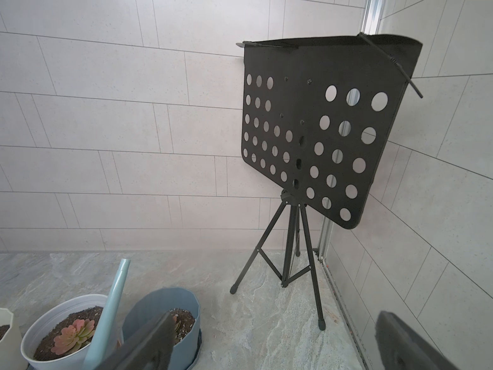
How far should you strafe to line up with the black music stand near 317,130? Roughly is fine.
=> right: 8 cm
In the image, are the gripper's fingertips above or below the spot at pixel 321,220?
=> below
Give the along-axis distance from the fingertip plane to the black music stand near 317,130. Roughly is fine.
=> 34 cm
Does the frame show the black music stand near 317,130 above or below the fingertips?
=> above
